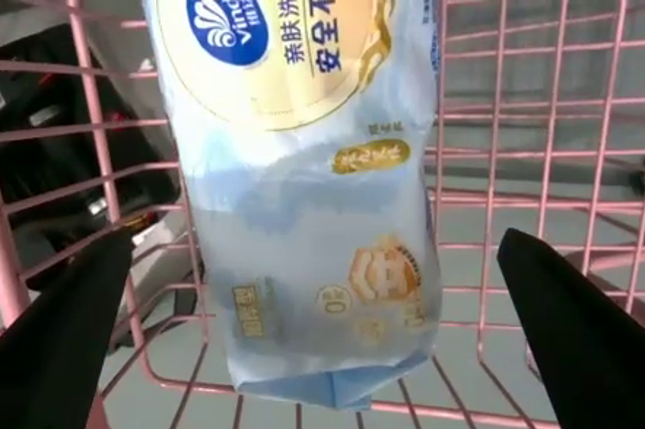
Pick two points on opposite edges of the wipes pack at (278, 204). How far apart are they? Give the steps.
Real span ≈ 6.9 cm
Edge pixels: (191, 206), (427, 203)
Span in the image = √((427 − 191)² + (206 − 203)²) = 236 px
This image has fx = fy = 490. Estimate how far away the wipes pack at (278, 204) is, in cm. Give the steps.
Depth = focal length × real span / span in the image = 490 × 6.9 / 236 = 14.3 cm
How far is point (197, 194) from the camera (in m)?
0.145
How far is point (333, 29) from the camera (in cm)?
12.8
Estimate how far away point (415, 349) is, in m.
0.149
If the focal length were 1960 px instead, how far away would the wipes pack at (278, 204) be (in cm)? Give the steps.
Depth = focal length × real span / span in the image = 1960 × 6.9 / 236 = 57.3 cm
